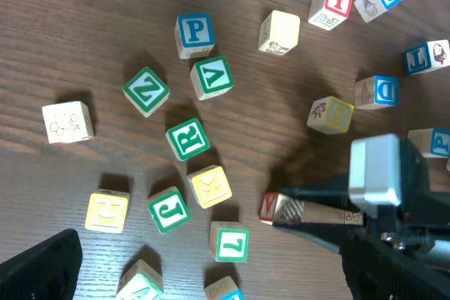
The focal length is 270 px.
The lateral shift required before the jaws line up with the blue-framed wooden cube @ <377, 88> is 17.8 cm to the right.
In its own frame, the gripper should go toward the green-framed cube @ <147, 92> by 5.3 cm to the left and 1.5 cm up.
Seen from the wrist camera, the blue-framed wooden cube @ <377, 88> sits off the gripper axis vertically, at 0.6 cm up.
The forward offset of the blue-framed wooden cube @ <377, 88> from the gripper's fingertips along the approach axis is 21.4 cm.
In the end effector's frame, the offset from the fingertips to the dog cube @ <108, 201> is 8.3 cm to the left, 6.4 cm down and 11.2 cm forward.
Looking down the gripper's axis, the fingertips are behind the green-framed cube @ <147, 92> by 16.0 cm.
